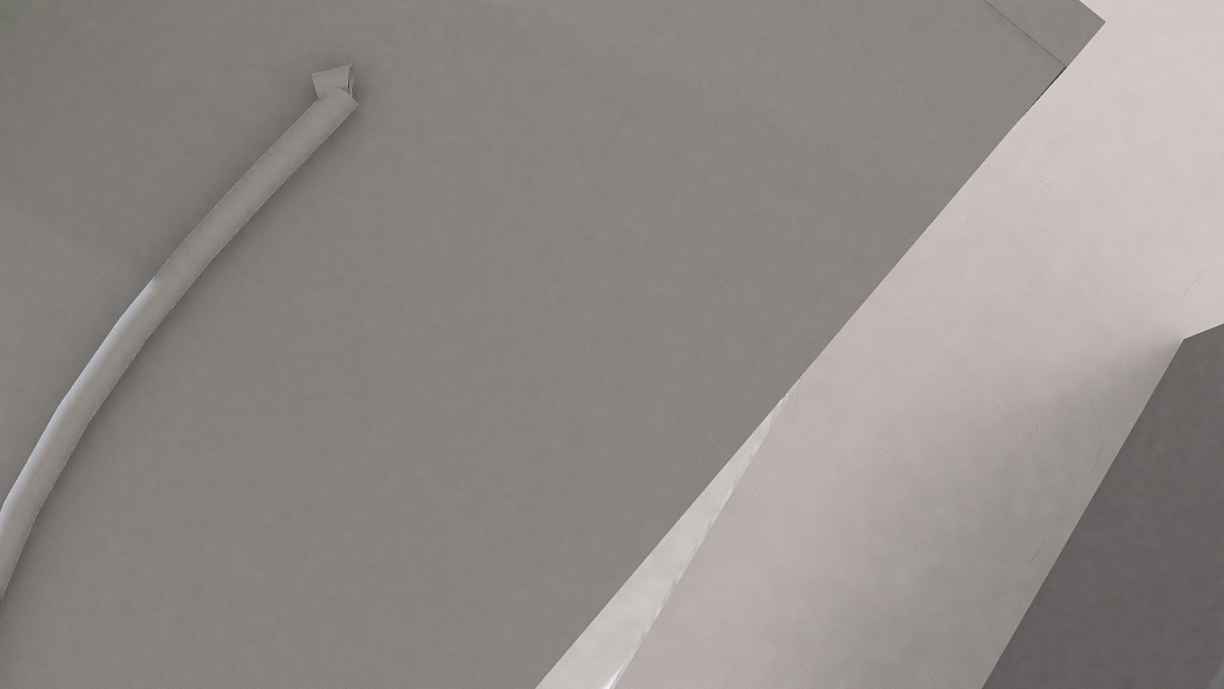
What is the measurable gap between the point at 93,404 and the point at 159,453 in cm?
1.6

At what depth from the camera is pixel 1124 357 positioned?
4.809ft

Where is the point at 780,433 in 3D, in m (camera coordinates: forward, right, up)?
(1.459, 0.140, -0.074)

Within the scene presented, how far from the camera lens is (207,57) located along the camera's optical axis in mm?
371

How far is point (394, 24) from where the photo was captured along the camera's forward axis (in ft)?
1.218

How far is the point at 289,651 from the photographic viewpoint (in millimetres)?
356

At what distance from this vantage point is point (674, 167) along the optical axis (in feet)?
1.205

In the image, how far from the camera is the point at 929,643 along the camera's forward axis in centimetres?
143.8

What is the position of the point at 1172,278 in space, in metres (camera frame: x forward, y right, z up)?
(1.473, 0.469, 0.055)

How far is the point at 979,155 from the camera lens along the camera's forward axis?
1.205 ft

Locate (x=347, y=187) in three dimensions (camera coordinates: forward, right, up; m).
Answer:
(0.367, -0.055, 0.033)

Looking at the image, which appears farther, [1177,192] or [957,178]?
[1177,192]

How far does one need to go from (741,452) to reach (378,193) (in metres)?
0.509

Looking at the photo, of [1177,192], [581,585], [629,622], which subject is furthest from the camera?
[1177,192]

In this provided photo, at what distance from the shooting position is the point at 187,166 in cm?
36.8

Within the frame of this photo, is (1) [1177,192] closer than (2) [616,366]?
No

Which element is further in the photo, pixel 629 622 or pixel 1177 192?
pixel 1177 192

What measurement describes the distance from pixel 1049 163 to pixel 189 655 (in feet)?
4.059

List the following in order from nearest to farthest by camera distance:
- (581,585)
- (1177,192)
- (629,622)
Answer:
(581,585)
(629,622)
(1177,192)

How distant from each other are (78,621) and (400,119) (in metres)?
0.122

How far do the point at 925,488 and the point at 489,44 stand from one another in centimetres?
113.4

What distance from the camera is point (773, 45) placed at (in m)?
0.370

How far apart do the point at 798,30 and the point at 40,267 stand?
0.166 metres
